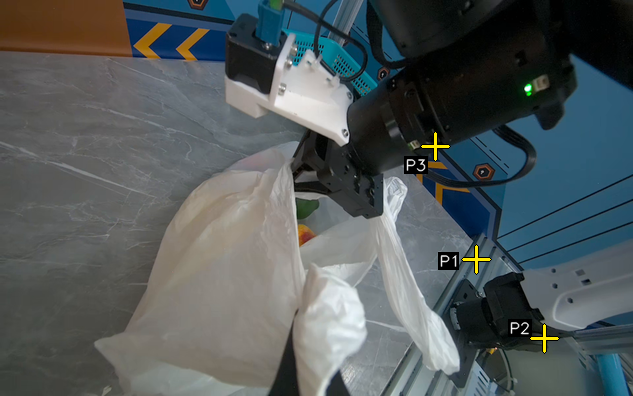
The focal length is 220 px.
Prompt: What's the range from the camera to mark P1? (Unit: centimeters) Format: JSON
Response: {"value_cm": 53.7}

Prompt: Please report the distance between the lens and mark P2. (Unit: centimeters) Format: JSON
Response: {"value_cm": 30.1}

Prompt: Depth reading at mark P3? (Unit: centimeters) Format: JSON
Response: {"value_cm": 14.6}

